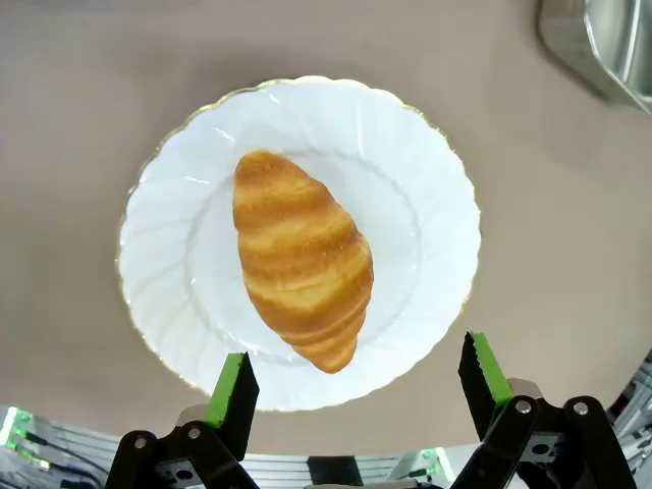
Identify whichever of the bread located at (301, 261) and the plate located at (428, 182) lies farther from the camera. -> the plate
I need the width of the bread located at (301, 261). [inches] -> about 2.7 inches
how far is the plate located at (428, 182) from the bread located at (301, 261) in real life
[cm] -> about 9.0 centimetres
